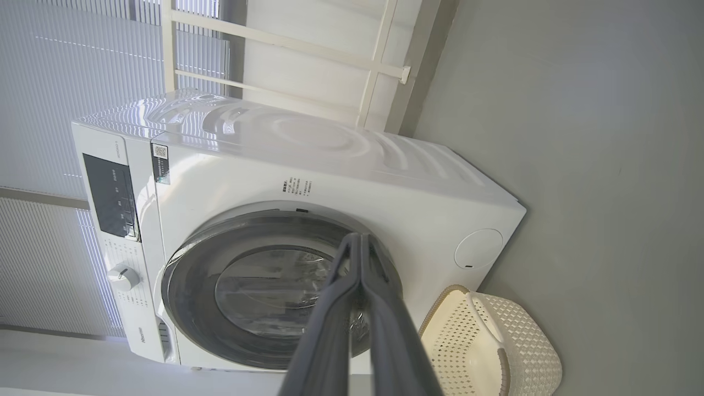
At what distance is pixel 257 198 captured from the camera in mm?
448

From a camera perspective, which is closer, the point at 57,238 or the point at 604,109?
the point at 604,109

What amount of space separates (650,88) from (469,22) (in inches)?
26.20

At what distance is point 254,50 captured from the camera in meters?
1.063

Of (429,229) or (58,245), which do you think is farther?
(58,245)

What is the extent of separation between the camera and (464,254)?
1.843 feet

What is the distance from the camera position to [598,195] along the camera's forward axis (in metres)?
0.412

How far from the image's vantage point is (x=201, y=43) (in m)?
1.033

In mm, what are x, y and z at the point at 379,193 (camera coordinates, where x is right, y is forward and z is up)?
(49, 460, 6)

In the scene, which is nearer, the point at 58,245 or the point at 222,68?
the point at 222,68

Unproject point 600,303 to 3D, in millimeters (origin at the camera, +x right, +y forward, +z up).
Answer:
(371, 387, -158)

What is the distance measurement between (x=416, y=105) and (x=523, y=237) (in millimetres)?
765

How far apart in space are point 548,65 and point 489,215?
337 mm

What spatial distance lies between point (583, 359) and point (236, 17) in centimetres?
136.1

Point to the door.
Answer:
(187, 275)

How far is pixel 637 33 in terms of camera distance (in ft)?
1.233

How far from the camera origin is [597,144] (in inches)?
16.68

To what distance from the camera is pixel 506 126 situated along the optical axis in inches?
25.16
